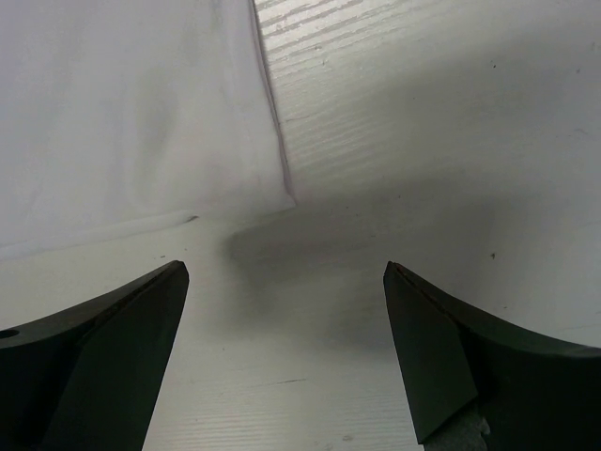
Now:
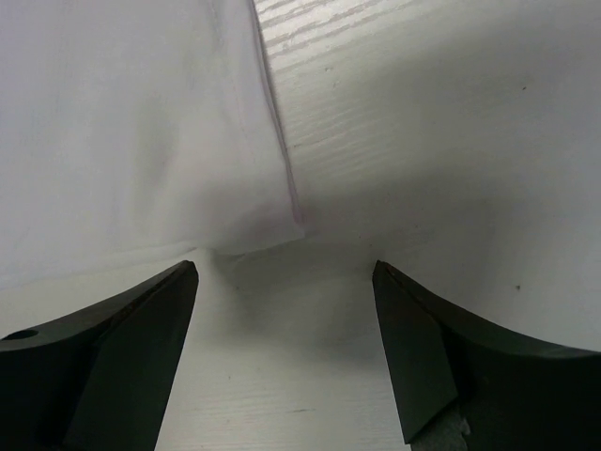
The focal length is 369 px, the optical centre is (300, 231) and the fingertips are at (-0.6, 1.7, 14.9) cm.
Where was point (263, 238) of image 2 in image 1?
[258, 209]
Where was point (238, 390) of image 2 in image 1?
[232, 362]
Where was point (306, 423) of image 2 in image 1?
[298, 393]
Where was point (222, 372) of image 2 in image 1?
[216, 345]
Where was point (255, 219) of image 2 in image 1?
[250, 192]
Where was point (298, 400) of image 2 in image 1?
[291, 371]
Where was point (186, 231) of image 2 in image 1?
[185, 200]
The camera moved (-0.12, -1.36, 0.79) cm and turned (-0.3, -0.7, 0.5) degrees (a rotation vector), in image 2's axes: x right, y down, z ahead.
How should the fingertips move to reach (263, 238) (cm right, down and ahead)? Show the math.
Same point in image 1: (258, 209)
Lens distortion: small
Corrected for the turn = (258, 209) rotated by (0.3, 0.7, -0.5) degrees = (262, 207)
Shift in y = 207 − 238 = -31 px
Pixels from centre = 207 − 231 = -24 px
Depth = (focal length × move down − pixels from centre × move ahead) / shift = (369 × (-1.36) − (-24) × 0.79) / (-31) = (-501.84 − (-18.96)) / (-31) = -482.88 / (-31) = 15.6 cm
Right of the camera = (x − centre x) × depth / focal length = (263 − 300) × 15.6 / 369 = -1.6 cm
Down from the camera = (y − centre y) × depth / focal length = (238 − 231) × 15.6 / 369 = 0.3 cm
From the fingertips = (right, down, depth) − fingertips = (-1.6, 0.3, 15.6) − (-0.6, 1.7, 14.9) = (-1.0, -1.4, 0.7) cm
Would the fingertips close on that exact spot? maybe
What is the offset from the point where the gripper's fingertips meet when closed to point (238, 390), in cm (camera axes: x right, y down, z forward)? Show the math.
Same point in image 1: (232, 362)
Lens distortion: small
Corrected for the turn = (232, 362) rotated by (0.3, 0.7, -0.5) degrees = (238, 360)
Shift in y = 360 − 390 = -30 px
Pixels from centre = 360 − 231 = 129 px
Depth = (focal length × move down − pixels from centre × move ahead) / shift = (369 × (-1.36) − 129 × 0.79) / (-30) = (-501.84 − 101.91) / (-30) = -603.75 / (-30) = 20.1 cm
Right of the camera = (x − centre x) × depth / focal length = (238 − 300) × 20.1 / 369 = -3.4 cm
Down from the camera = (y − centre y) × depth / focal length = (390 − 231) × 20.1 / 369 = 8.7 cm
From the fingertips = (right, down, depth) − fingertips = (-3.4, 8.7, 20.1) − (-0.6, 1.7, 14.9) = (-2.8, 7.0, 5.2) cm
Would the fingertips close on that exact spot? no
